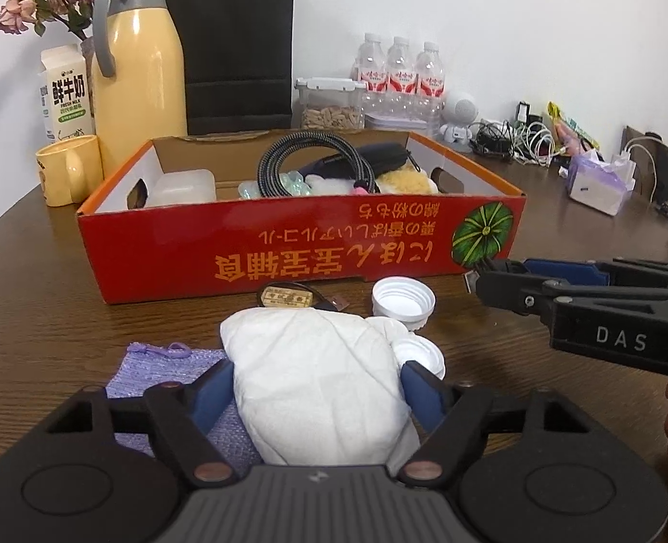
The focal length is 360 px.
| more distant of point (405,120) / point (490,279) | Point (405,120) |
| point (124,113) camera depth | 38.3 centimeters |
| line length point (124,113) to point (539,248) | 53.0 centimeters |
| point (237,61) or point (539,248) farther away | Point (237,61) |
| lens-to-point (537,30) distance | 63.4 centimeters |
